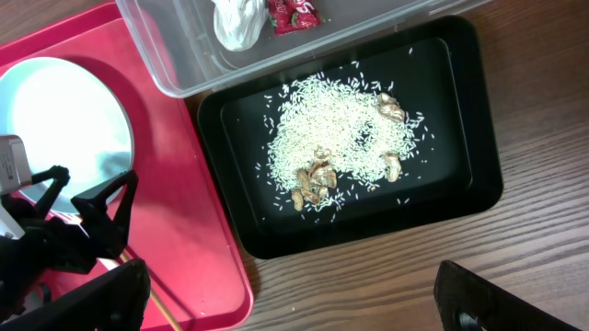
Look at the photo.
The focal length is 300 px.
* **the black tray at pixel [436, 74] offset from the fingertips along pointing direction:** 24.1 centimeters.
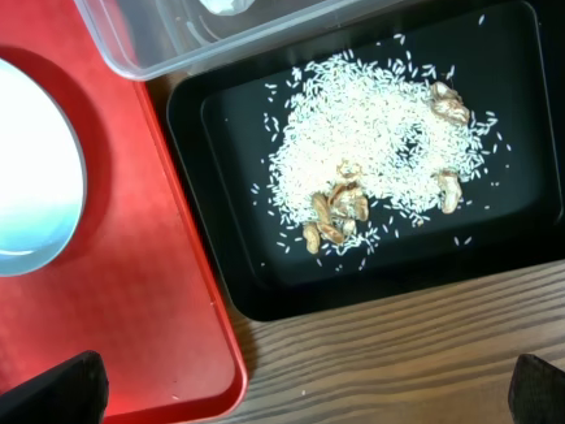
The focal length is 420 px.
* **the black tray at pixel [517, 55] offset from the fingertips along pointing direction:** 24.0 centimeters.
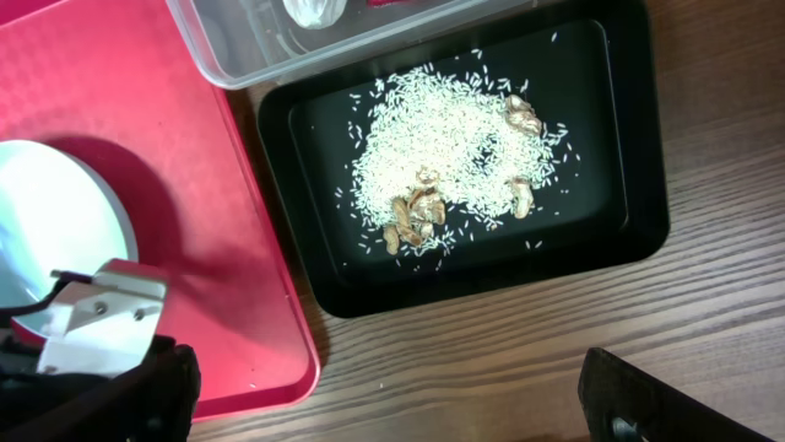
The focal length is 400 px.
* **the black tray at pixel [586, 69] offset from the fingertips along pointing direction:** 24.0 centimeters.
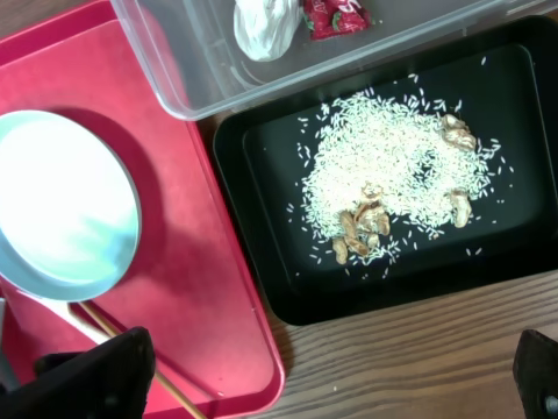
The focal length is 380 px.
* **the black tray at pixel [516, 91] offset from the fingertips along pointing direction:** 24.1 centimeters.
